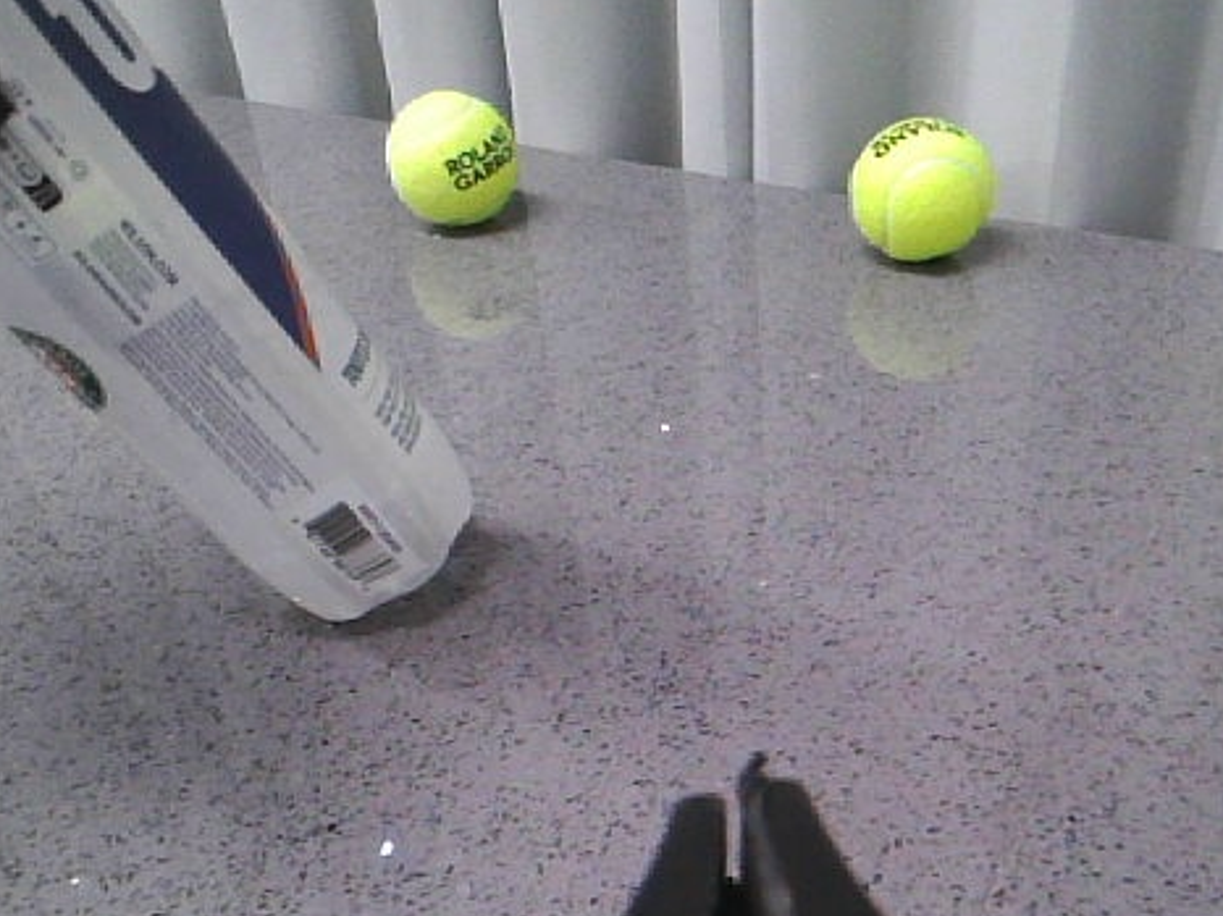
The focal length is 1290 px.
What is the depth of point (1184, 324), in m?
0.578
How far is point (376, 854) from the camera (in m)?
0.340
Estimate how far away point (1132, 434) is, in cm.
50.3
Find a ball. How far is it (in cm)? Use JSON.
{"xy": [922, 182], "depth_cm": 59.8}
